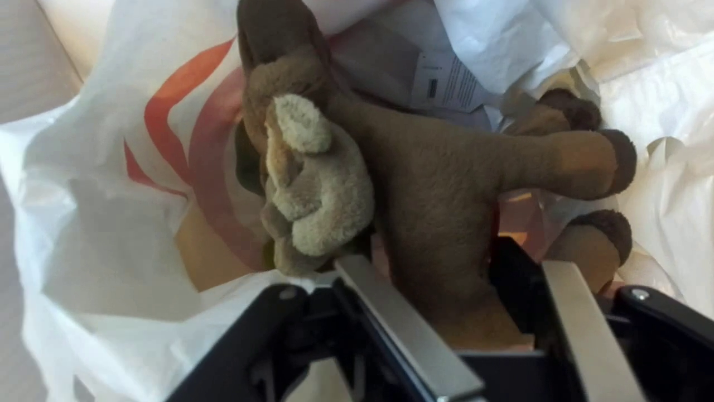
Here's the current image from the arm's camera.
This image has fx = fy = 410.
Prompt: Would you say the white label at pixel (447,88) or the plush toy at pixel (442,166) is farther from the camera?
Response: The white label.

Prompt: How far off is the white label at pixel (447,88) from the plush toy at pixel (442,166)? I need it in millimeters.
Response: Roughly 120mm.

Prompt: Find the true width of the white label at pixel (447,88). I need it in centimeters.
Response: The white label at pixel (447,88): about 4cm.

